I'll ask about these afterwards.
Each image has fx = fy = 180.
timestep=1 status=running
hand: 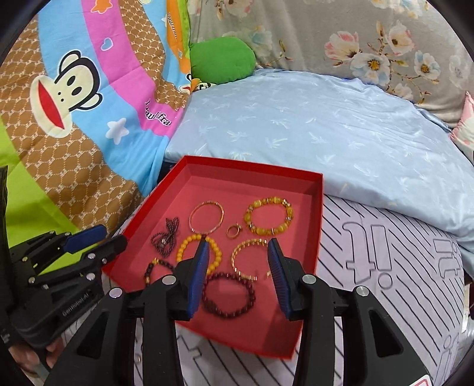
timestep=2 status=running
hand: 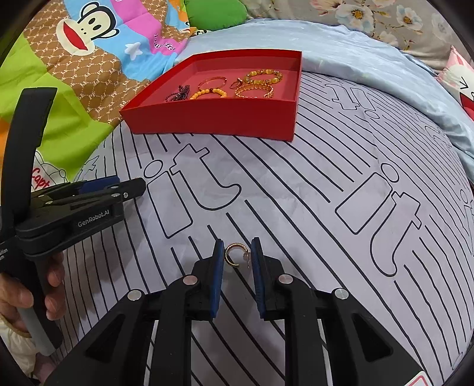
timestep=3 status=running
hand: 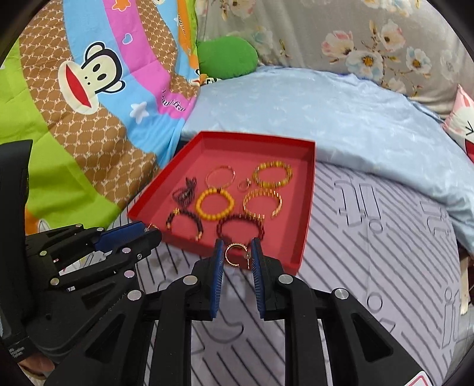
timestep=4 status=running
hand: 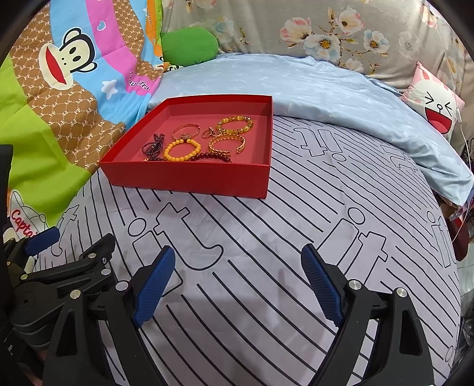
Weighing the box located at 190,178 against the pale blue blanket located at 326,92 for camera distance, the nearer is the box.
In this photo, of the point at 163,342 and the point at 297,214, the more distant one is the point at 297,214.
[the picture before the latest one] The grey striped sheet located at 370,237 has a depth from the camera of 21.1cm.
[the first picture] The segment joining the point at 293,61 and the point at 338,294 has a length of 101.3cm.
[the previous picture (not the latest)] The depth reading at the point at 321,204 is 26.6cm.
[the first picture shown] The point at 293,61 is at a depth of 70.9cm.
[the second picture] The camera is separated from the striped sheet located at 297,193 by 15.1cm.
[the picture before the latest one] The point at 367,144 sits 30.7cm from the camera.
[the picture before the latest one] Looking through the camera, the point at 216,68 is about 72.9cm away.
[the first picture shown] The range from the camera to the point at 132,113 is 34.5cm.
